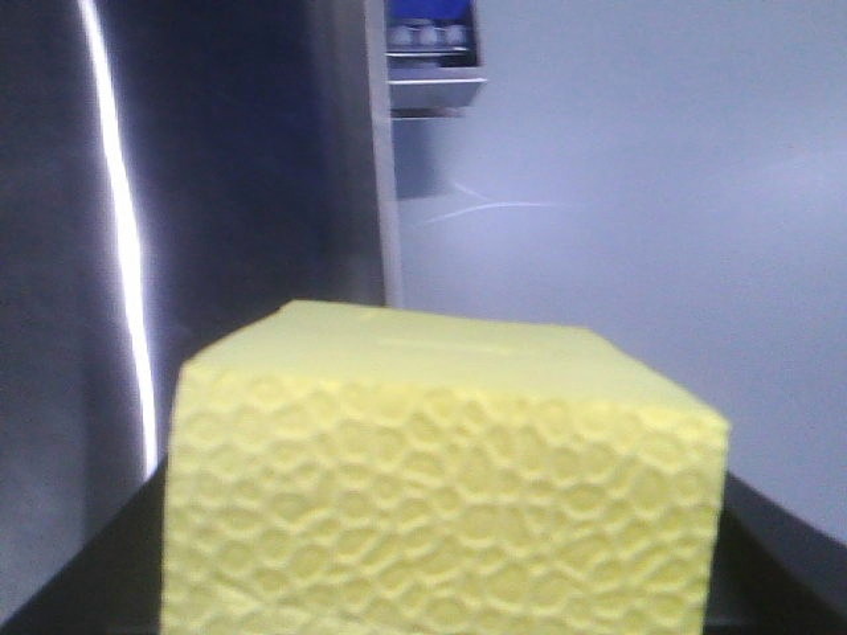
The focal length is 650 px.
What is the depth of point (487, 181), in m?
1.029
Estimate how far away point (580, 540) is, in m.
0.079
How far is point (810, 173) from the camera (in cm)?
103.6
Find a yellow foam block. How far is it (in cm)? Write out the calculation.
Position in the image: (392, 472)
Edge pixels: (170, 468), (723, 468)
Size in the image = 723 - 170 = 553 px
Real size: about 6.5 cm
Depth = focal length * real size / size in the image = 650 * 6.5 / 553 = 7.6 cm
